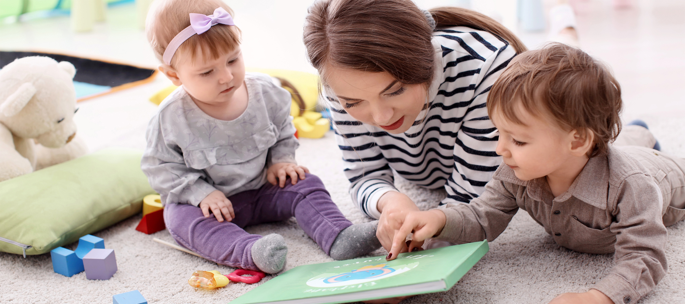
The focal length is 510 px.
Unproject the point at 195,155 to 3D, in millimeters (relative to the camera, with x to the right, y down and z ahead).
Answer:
(-292, 6, 1019)

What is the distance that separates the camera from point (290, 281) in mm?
783

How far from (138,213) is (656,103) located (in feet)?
5.08

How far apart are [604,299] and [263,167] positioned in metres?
0.71

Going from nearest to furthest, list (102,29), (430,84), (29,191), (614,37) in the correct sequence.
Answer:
(430,84), (29,191), (614,37), (102,29)

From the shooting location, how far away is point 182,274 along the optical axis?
0.92 meters

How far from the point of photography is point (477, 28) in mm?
942

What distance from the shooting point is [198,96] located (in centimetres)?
100

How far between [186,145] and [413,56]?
0.50 m

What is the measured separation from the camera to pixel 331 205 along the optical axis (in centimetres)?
103

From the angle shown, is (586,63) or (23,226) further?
(23,226)

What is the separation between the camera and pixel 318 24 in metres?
0.78

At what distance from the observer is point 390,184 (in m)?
1.02

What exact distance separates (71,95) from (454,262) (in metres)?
0.97

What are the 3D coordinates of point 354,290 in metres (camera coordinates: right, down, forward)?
(0.01, 0.17, 0.62)

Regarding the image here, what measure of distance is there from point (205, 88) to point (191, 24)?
0.12 m

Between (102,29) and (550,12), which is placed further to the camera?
(102,29)

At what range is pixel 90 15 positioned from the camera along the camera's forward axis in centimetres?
314

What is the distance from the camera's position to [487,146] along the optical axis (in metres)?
0.86

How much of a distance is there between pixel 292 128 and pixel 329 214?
0.26 meters

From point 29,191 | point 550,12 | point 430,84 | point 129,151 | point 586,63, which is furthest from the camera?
point 550,12

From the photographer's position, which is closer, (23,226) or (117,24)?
(23,226)

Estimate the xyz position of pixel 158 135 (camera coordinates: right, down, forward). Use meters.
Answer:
(-0.36, -0.03, 1.02)
